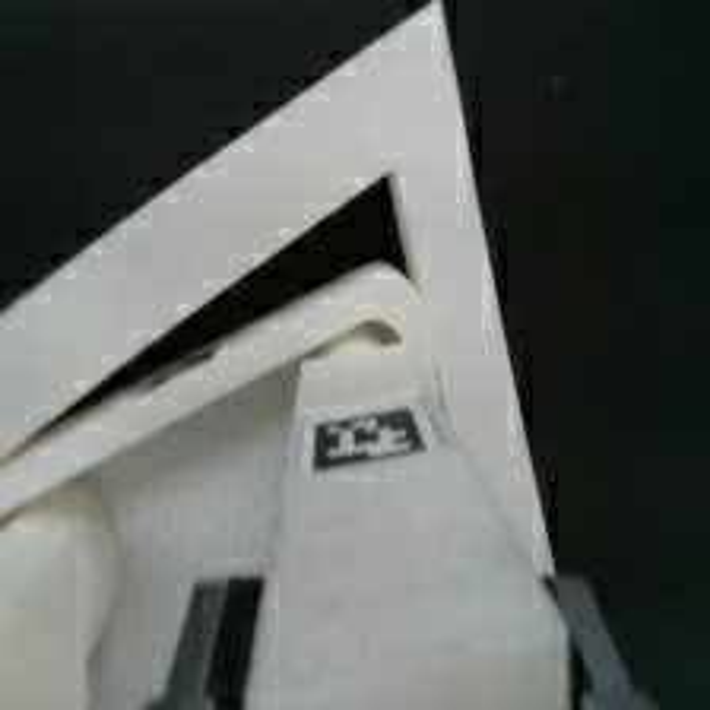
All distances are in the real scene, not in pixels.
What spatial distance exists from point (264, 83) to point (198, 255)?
0.140ft

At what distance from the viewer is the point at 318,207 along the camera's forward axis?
0.476 feet

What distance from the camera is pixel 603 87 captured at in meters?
0.171

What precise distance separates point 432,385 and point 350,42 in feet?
0.230

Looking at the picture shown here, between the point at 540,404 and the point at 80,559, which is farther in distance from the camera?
the point at 540,404

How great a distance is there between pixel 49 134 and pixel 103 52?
2.4 centimetres

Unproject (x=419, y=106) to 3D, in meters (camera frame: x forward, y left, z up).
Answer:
(0.143, -0.017, 0.039)

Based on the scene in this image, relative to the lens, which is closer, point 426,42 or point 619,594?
point 426,42

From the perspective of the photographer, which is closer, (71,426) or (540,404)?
(71,426)

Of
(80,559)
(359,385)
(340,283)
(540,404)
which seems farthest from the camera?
(540,404)

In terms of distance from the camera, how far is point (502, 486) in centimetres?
15.4

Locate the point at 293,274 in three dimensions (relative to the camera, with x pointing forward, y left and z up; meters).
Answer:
(0.171, 0.023, 0.015)

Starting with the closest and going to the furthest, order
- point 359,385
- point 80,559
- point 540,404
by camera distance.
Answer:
point 359,385 → point 80,559 → point 540,404

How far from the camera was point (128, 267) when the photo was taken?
0.145 m

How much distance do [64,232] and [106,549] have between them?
0.200ft

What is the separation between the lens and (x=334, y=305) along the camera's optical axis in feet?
0.425

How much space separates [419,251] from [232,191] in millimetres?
55

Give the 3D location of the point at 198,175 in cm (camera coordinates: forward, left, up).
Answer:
(14.3, 4.6, 2.8)

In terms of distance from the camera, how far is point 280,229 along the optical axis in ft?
0.477

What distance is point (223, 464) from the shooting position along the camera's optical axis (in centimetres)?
17.7

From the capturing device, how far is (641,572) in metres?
0.188

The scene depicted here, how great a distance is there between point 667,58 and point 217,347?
0.159m

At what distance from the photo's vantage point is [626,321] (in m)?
0.178
